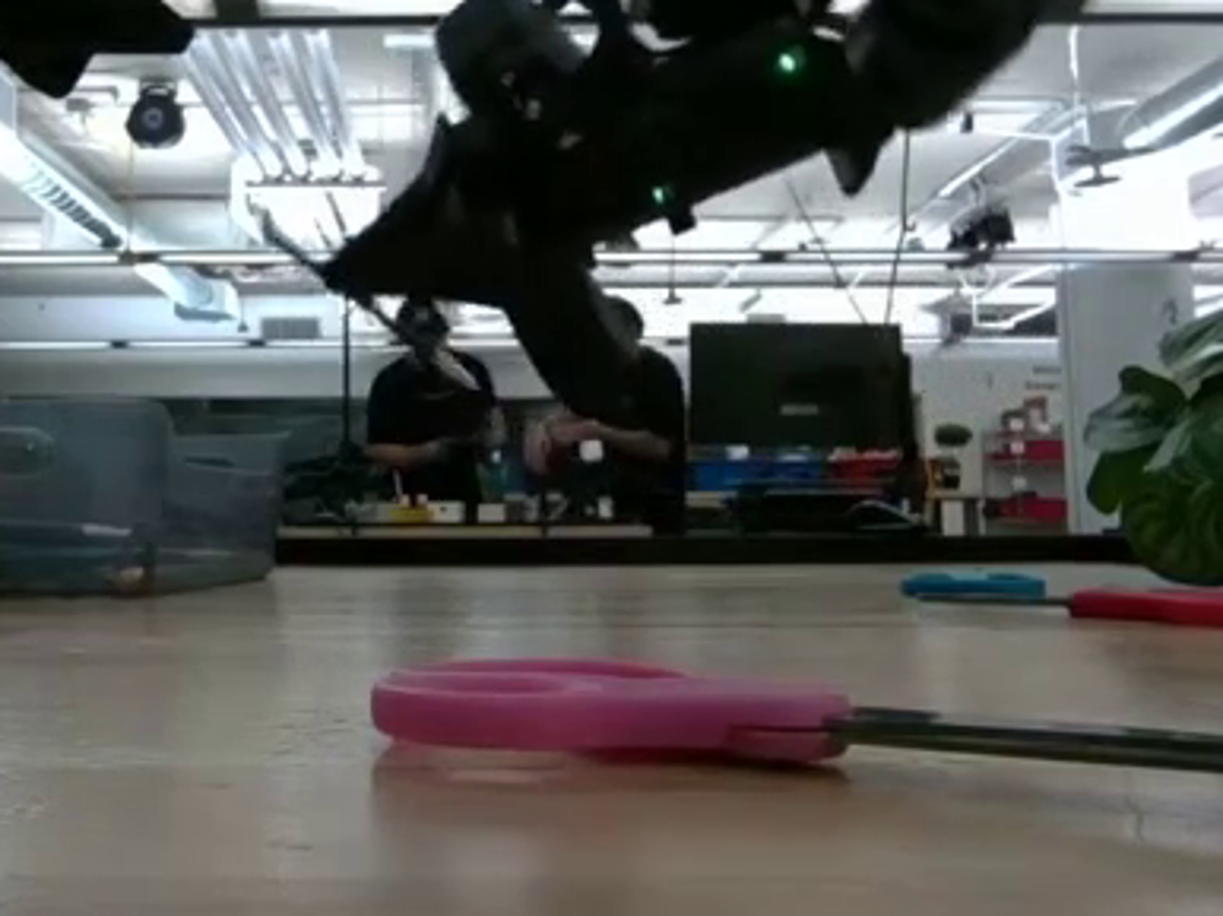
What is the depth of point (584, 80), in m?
0.329
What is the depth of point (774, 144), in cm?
37.9
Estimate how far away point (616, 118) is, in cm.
37.0
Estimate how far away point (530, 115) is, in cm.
33.7
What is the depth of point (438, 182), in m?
0.412
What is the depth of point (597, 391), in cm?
36.6
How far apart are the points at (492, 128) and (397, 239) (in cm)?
5.9
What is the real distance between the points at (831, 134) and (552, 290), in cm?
13.2
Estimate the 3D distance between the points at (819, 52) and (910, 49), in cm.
3.4
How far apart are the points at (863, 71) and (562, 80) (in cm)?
13.8
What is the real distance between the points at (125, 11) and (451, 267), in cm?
15.4
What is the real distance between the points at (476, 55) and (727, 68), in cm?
9.5
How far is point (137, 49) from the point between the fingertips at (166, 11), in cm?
2.9
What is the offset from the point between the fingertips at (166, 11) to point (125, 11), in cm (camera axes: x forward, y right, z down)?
2.1, -2.1, -0.8
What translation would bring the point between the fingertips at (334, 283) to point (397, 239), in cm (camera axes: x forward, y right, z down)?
-0.6, 2.7, -1.8
